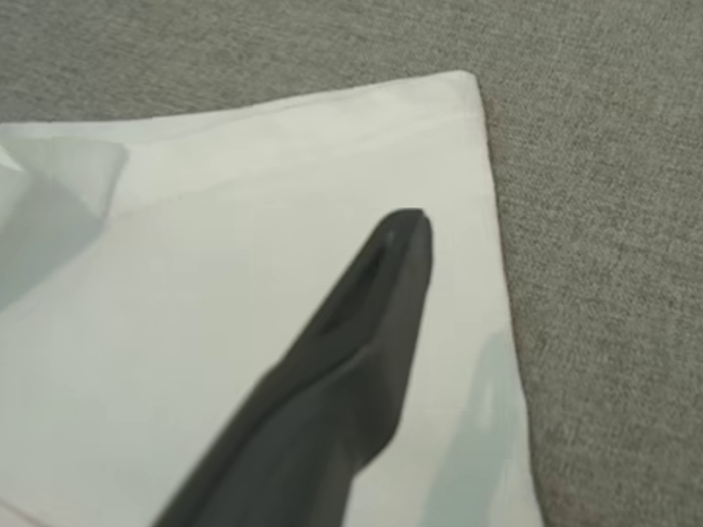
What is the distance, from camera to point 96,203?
0.18 meters

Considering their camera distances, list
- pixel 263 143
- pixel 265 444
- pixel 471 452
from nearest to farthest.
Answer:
1. pixel 265 444
2. pixel 471 452
3. pixel 263 143

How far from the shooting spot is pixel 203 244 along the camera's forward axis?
0.17 metres

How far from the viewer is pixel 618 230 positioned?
0.15 meters

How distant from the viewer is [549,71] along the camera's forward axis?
0.17 m

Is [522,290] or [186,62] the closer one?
[522,290]

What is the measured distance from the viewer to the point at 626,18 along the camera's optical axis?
17.8 cm

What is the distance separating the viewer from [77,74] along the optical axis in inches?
7.97

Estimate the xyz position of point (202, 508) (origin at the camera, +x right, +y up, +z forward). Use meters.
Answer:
(-0.012, -0.020, 0.072)

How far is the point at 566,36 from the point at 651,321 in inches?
2.99

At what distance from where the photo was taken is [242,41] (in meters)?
0.20

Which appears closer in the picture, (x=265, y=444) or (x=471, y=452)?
(x=265, y=444)

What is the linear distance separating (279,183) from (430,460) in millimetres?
64

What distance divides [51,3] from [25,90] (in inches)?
1.17

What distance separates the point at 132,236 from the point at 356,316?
0.308 feet

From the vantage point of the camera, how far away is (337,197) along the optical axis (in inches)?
6.40

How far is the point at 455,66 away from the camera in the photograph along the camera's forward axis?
17.9 centimetres

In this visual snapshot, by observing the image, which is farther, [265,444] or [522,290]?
[522,290]

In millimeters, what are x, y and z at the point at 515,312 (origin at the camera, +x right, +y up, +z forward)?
(31, -10, 149)

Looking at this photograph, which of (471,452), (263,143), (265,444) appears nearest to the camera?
(265,444)

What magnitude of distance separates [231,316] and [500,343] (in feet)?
0.17

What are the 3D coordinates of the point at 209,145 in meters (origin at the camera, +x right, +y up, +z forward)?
(-0.029, 0.025, 0.175)
